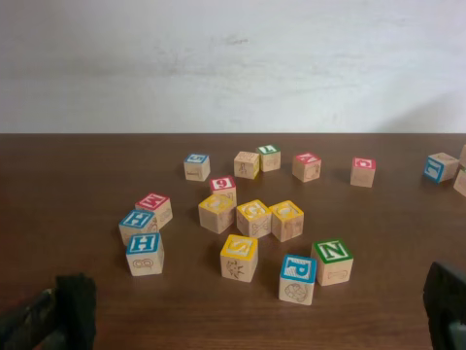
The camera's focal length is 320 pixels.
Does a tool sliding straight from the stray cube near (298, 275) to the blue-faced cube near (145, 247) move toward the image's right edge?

No.

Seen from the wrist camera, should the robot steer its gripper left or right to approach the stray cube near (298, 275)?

Right.

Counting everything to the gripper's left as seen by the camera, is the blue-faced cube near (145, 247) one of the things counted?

Yes.

